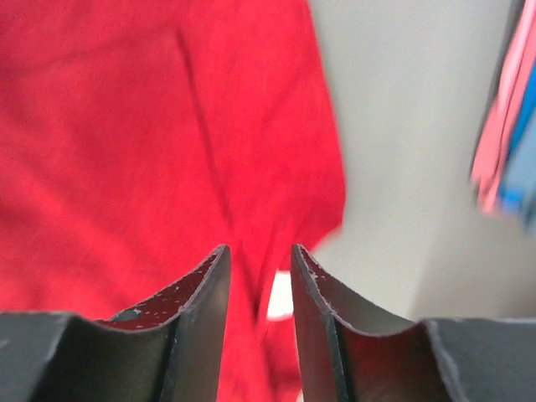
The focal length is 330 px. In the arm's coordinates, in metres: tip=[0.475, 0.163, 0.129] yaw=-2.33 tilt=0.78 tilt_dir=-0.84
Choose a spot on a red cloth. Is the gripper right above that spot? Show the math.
Red cloth: at (168, 134)
Where the gripper would land: (250, 217)
Offset right in the picture ≈ -0.060 m
Offset up in the picture ≈ 0.062 m
Picture right, in the arm's axes = (cos(yaw), sin(yaw)) = (cos(-2.33), sin(-2.33)) = (-0.688, -0.725)
Picture up, in the arm's axes = (-sin(yaw), cos(yaw)) = (0.725, -0.688)
Move = offset right × picture right + offset up × picture up = -0.060 × (-0.688, -0.725) + 0.062 × (0.725, -0.688) = (0.086, 0.001) m
Goal = tip + move = (0.475, 0.163) + (0.086, 0.001) = (0.561, 0.164) m
Distance to move = √(0.086² + 0.001²) = 0.086 m
Lined up (within 0.02 m)? 0.086 ≥ 0.02, so no
